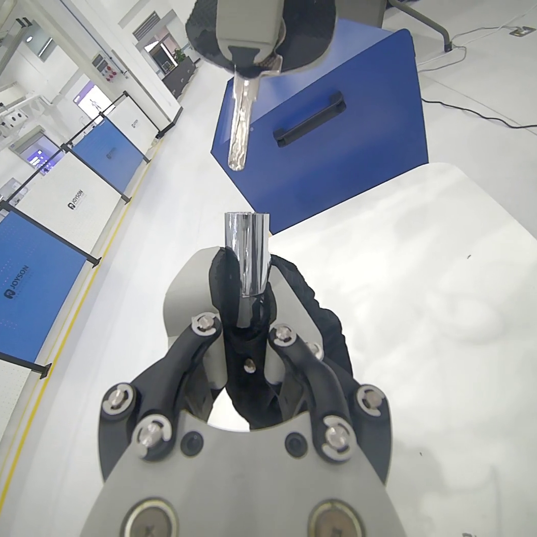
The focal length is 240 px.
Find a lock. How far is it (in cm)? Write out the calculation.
Position in the image: (246, 254)
Edge pixels: (246, 212), (248, 297)
Apparent size = sqrt((248 - 246)^2 + (297 - 212)^2) = 85 px
Actual size ≈ 3.8 cm
Depth = focal length * actual size / apparent size = 240 * 3.8 / 85 = 10.7 cm
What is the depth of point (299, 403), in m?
0.074
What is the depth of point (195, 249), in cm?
196.7
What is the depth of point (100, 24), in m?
4.046
